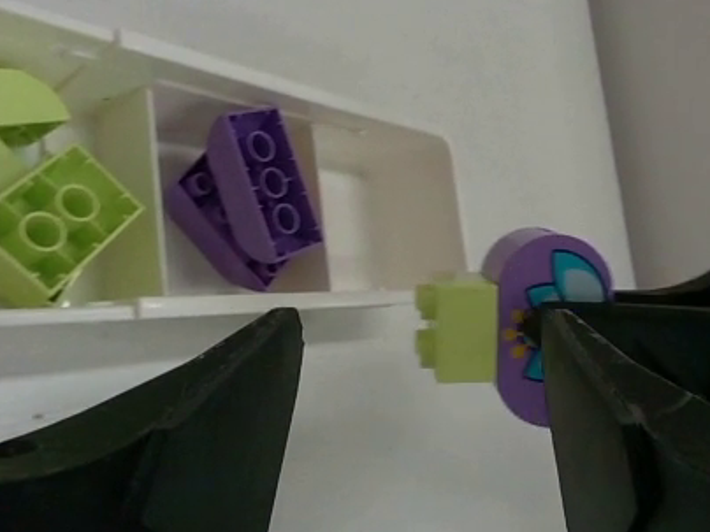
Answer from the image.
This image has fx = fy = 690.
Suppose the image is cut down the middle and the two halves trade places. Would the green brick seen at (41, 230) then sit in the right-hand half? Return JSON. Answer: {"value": "yes"}
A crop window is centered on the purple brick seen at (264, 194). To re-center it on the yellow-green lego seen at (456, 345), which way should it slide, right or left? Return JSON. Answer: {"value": "right"}
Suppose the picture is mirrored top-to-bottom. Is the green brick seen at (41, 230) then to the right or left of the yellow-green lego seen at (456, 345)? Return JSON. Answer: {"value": "left"}
